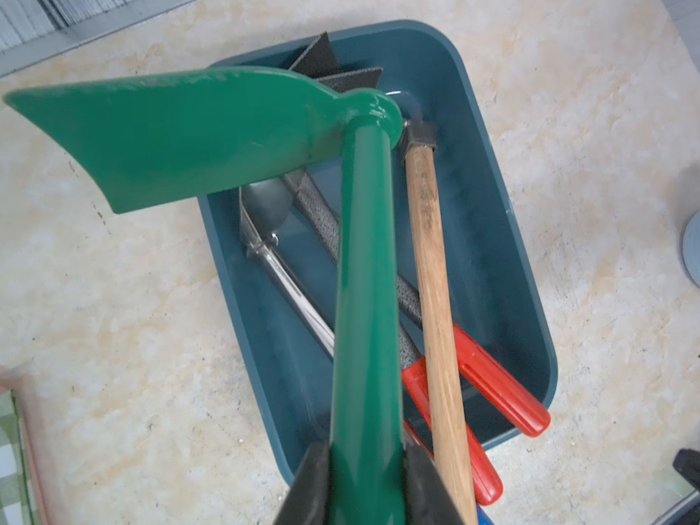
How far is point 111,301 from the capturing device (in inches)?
11.97

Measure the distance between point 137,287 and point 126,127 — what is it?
0.233 metres

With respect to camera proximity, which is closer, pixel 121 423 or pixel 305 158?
pixel 305 158

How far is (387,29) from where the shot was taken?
0.930 ft

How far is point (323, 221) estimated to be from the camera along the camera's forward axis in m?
0.262

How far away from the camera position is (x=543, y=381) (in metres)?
0.265

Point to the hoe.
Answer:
(364, 286)

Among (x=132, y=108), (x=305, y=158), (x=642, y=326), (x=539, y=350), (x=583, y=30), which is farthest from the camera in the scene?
(x=583, y=30)

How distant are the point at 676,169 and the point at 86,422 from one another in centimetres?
68.9

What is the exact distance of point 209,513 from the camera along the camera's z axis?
11.50 inches

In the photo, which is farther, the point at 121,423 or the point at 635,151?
the point at 635,151

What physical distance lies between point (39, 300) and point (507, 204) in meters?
0.429

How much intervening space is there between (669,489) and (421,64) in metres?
0.505

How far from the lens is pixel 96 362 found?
297 mm

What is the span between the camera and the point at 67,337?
29.7 centimetres

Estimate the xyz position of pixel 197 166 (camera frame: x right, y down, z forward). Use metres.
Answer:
(-0.066, -0.039, 0.142)

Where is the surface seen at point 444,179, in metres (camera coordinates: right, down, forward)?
(0.102, -0.082, 0.344)

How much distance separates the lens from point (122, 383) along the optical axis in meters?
0.297
